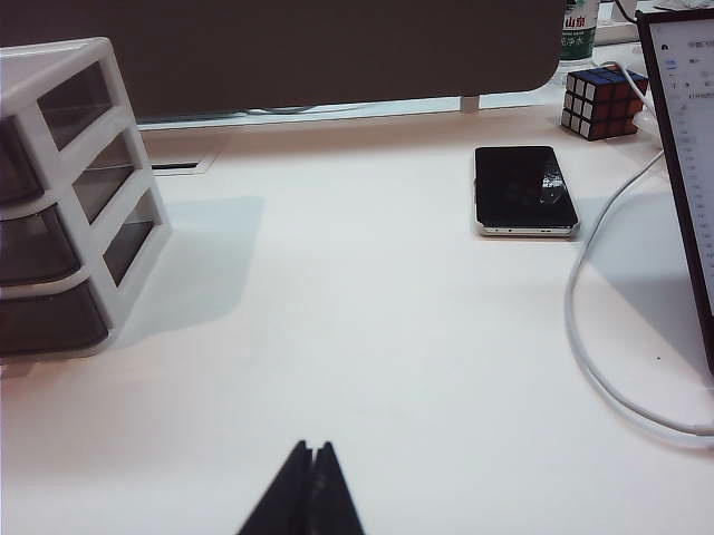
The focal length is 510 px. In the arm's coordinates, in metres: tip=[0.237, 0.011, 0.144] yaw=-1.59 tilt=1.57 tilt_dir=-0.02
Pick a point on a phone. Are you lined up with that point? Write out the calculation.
Phone: at (522, 190)
Where the gripper would land if lowered vertically: below the picture
Offset right in the picture ≈ 0.129 m
Offset up in the picture ≈ 0.344 m
Picture right, in the arm's axes = (cos(yaw), sin(yaw)) = (cos(-1.59), sin(-1.59)) = (-0.019, -1.000)
Picture up, in the arm's axes = (-sin(yaw), cos(yaw)) = (1.000, -0.019)
Move = offset right × picture right + offset up × picture up = 0.129 × (-0.019, -1.000) + 0.344 × (1.000, -0.019) = (0.342, -0.136) m
New position = tip + move = (0.237, 0.011) + (0.342, -0.136) = (0.579, -0.125) m
Length of the move = √(0.342² + (-0.136)²) = 0.368 m
Lined up (within 0.02 m)? 0.368 ≥ 0.02, so no
